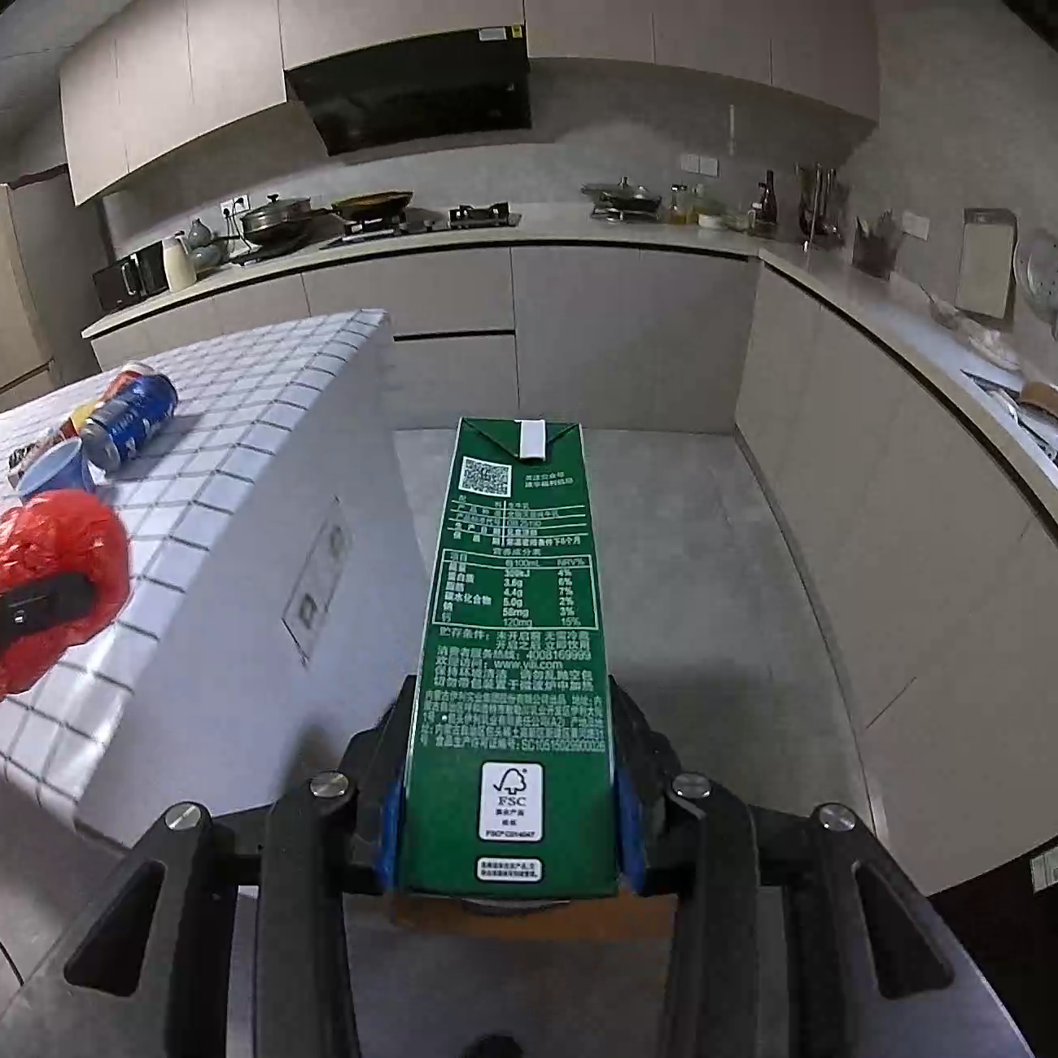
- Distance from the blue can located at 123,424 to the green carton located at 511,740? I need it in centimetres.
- about 48.5cm
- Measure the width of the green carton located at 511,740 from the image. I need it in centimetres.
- about 3.7cm
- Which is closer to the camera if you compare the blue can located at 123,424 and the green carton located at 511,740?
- the green carton
